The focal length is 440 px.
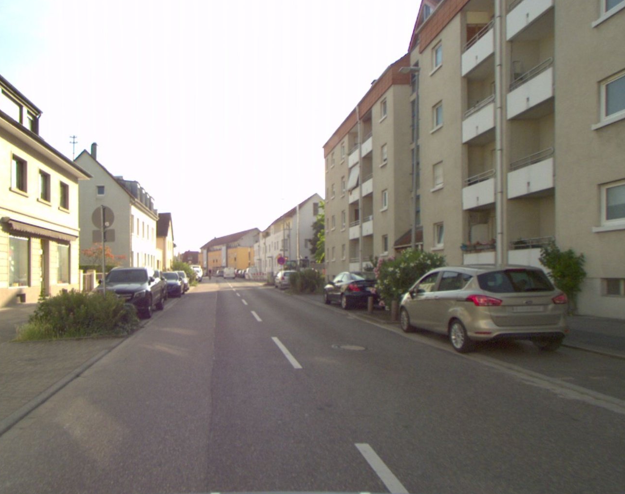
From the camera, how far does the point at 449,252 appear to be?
21320 millimetres

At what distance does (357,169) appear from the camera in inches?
1380

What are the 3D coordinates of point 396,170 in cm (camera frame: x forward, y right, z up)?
(2749, 438, 433)

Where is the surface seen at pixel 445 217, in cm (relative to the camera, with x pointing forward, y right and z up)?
(2175, 555, 124)

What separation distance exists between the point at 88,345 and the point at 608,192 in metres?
13.7

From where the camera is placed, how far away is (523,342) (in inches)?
318

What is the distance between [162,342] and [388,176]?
835 inches

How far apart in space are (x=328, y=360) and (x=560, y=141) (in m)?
11.0

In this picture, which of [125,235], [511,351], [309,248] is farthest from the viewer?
[309,248]

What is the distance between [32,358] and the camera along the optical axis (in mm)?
7351

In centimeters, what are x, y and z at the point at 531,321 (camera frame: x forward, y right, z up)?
(810, 339, -124)

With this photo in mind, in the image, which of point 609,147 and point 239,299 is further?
point 239,299

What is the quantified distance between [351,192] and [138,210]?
781 inches

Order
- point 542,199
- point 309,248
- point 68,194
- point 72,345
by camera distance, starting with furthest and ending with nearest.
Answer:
1. point 309,248
2. point 68,194
3. point 542,199
4. point 72,345

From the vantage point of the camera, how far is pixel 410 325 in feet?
35.0

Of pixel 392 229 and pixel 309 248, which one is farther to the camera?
pixel 309 248

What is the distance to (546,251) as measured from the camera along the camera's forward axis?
17.5 metres

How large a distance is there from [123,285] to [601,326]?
13.4m

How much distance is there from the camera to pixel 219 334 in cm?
1091

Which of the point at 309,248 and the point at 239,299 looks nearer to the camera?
the point at 239,299

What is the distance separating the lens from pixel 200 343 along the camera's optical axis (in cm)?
953

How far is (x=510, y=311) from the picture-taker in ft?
26.5

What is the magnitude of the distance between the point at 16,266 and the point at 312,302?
13.9 meters
